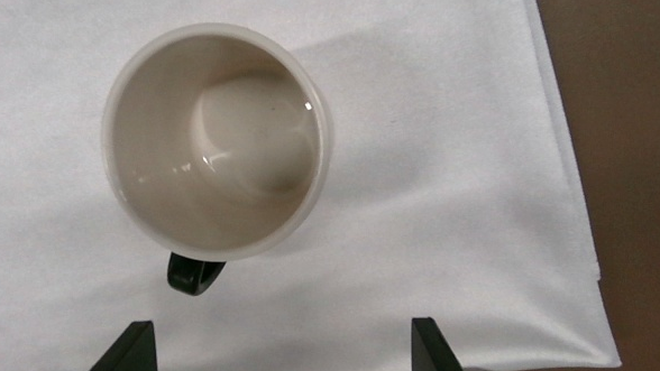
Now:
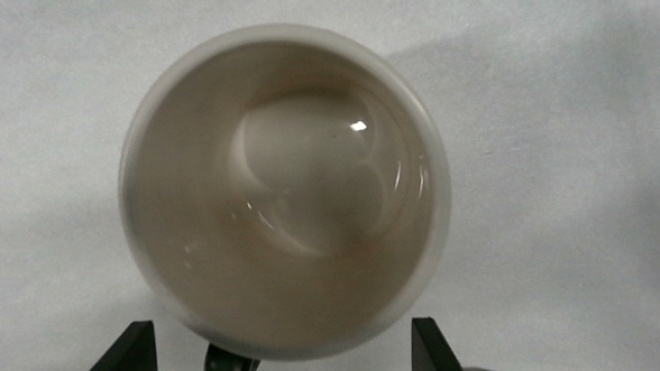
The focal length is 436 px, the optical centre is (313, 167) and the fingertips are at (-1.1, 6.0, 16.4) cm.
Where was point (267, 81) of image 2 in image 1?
[217, 65]
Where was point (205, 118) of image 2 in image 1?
[167, 96]
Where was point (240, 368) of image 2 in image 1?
[193, 276]
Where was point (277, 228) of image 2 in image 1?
[229, 182]
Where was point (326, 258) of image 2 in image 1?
[269, 205]
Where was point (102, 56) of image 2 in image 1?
[85, 45]
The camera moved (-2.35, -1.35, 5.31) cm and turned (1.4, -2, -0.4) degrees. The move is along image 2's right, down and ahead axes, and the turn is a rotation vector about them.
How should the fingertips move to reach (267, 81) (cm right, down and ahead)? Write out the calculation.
In image 1: (217, 65)
Lens distortion: small
With the camera's turn undone = (217, 65) rotated by (-1.4, 2, 0.4) degrees = (234, 76)
Disparity in x = 234 - 267 = -33 px
Pixels from centre = 234 - 313 = -79 px
Depth = (focal length * move right - pixels from centre * move ahead) / disparity = (436 * (-2.35) - (-79) * 5.31) / (-33) = (-1024.6 - (-419.49)) / (-33) = -605.11 / (-33) = 18.3 cm
Right of the camera = (x - centre x) * depth / focal length = (267 - 313) * 18.3 / 436 = -1.9 cm
Down from the camera = (y - centre y) * depth / focal length = (81 - 167) * 18.3 / 436 = -3.6 cm
From the fingertips = (right, down, depth) - fingertips = (-1.9, -3.6, 18.3) - (-1.1, 6.0, 16.4) = (-0.8, -9.6, 1.9) cm
Would closing now pinch that exact spot? no
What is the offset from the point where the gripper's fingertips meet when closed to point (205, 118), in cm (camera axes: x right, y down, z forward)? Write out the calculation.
In image 1: (167, 96)
Lens distortion: small, but the shift is too small to rely on once the turn is undone
Estimated depth ~ 16.8 cm
Right of the camera = (x - centre x) * depth / focal length = (205 - 313) * 16.8 / 436 = -4.2 cm
Down from the camera = (y - centre y) * depth / focal length = (118 - 167) * 16.8 / 436 = -1.9 cm
From the fingertips = (right, down, depth) - fingertips = (-4.2, -1.9, 16.8) - (-1.1, 6.0, 16.4) = (-3.1, -7.9, 0.4) cm
Would closing now pinch that exact spot? no
